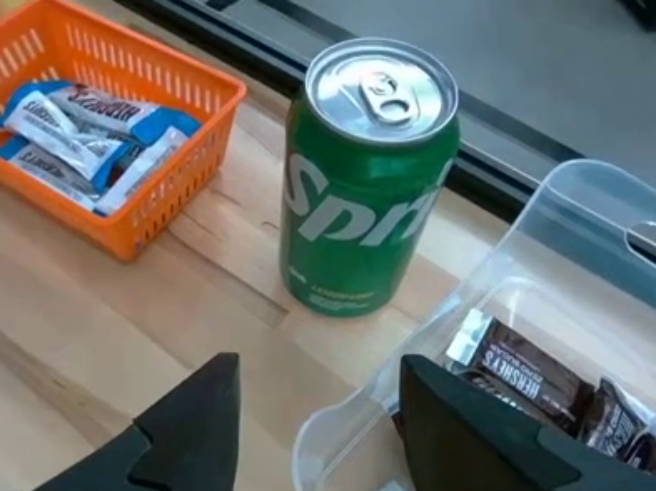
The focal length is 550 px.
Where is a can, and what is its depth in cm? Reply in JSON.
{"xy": [369, 179], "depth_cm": 18.8}
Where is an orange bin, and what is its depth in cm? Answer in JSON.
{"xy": [69, 121], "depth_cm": 31.3}
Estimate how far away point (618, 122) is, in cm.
153.3
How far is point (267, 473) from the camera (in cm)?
24.3
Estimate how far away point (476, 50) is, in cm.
167.9
